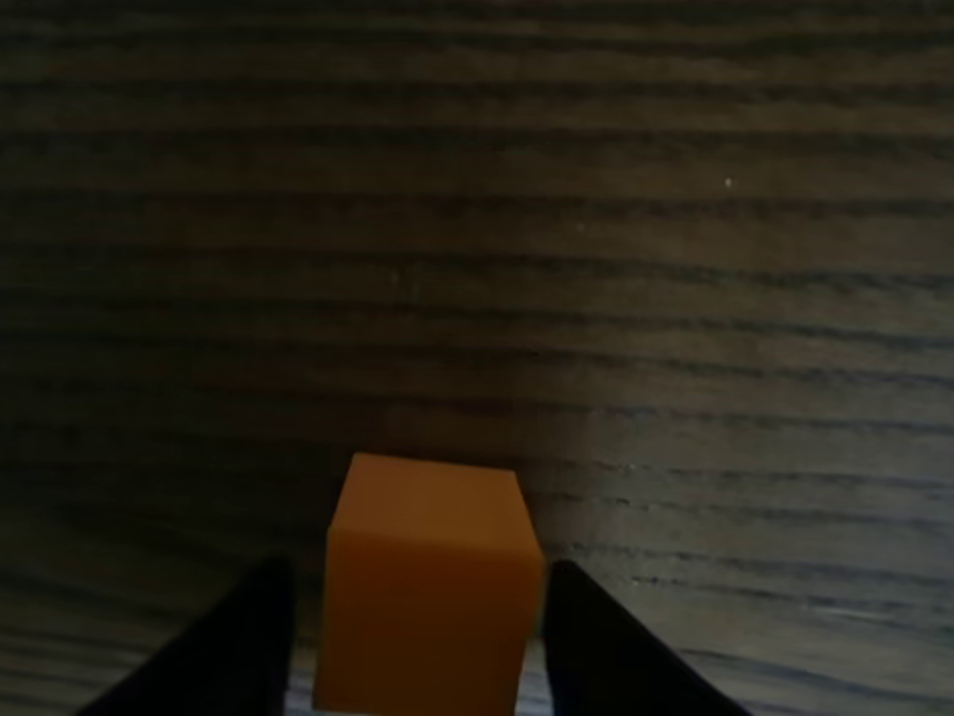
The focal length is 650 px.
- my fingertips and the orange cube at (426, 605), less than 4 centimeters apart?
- Yes
